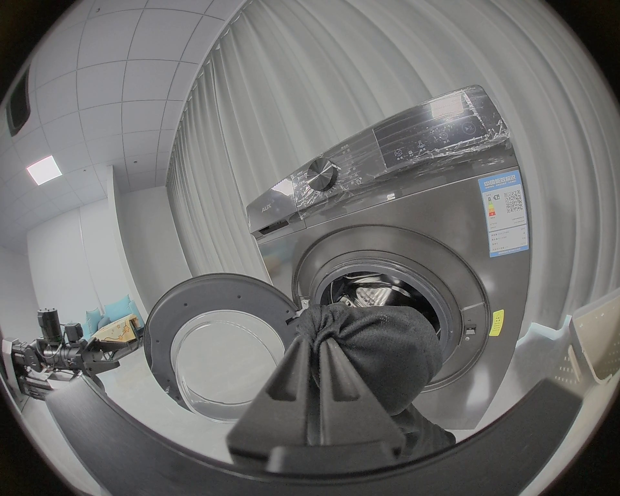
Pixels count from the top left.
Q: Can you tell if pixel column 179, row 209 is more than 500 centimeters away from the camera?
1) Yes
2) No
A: 2
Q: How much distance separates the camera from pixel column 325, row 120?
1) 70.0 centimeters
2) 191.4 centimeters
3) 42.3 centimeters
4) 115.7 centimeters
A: 1
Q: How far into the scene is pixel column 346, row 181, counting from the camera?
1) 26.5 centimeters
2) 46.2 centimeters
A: 1
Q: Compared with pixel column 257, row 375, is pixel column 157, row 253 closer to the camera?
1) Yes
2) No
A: 2
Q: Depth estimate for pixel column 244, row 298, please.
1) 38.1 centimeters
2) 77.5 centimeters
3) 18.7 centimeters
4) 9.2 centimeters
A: 1
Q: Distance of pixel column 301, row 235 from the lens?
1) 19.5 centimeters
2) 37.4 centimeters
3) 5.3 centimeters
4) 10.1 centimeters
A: 2
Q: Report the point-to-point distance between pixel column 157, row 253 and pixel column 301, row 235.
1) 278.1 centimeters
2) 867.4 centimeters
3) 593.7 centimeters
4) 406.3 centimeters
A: 4
